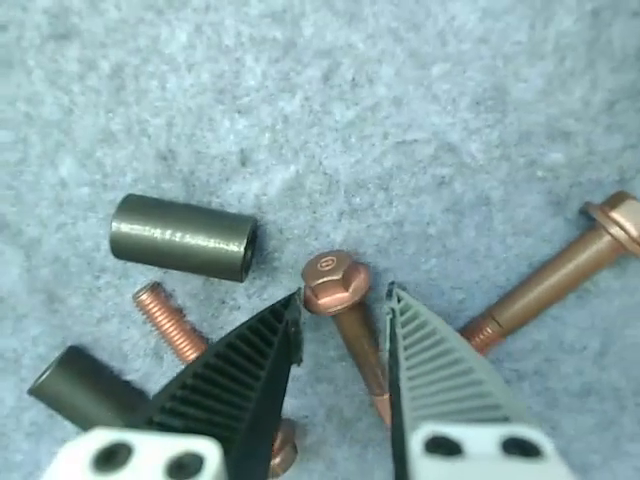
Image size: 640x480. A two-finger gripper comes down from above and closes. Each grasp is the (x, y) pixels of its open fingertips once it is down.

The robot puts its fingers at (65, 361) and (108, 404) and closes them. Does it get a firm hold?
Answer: No

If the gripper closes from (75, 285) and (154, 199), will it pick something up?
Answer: No

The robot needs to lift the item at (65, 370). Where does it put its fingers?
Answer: [[54, 416], [126, 339]]

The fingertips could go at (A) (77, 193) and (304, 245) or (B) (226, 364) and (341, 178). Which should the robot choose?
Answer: A

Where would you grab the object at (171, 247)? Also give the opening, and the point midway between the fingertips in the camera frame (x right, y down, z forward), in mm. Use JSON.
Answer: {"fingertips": [[187, 292], [197, 157]], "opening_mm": 40, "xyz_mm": [-35, -3, 123]}

